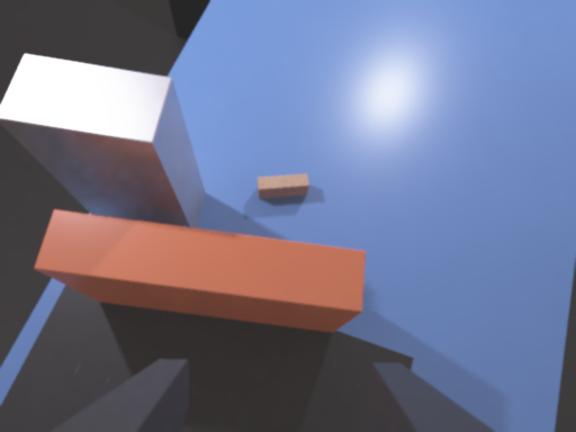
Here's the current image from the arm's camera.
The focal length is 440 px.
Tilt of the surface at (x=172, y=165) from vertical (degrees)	0
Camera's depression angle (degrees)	69
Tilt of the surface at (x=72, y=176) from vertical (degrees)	0
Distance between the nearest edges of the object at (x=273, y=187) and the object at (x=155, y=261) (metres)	0.089
